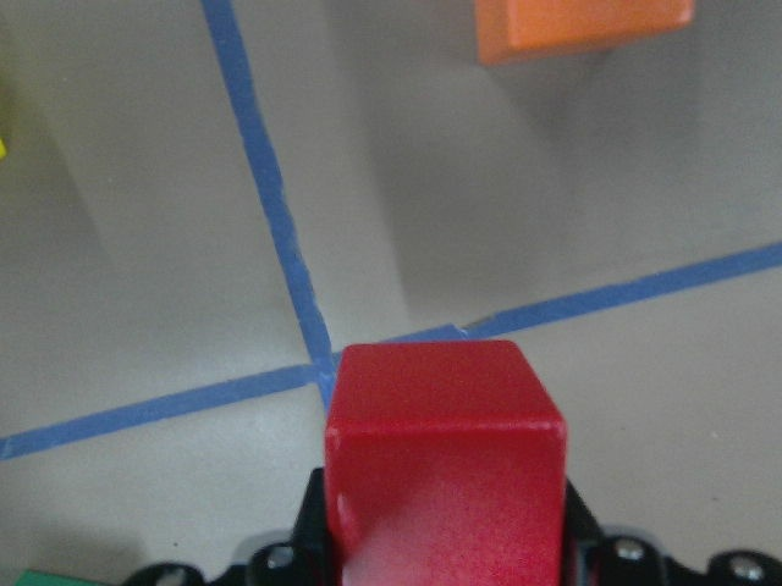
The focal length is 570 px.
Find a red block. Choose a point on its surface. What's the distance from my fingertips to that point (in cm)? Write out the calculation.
Where the fingertips would meet: at (435, 499), depth ~ 16.0 cm
Red block: at (446, 432), depth ~ 11.8 cm
Ahead = object depth - fingertip depth = 11.8 - 16.0 = -4.2 cm
Right of the fingertips ~ -0.1 cm
Down from the fingertips ~ -2.9 cm
Total distance = sqrt(ahead**2 + right**2 + down**2) = sqrt((-4.2)**2 + (-0.1)**2 + (-2.9)**2) = 5.1 cm
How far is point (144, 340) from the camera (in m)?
0.222
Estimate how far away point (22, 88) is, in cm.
19.2
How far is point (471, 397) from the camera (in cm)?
12.8
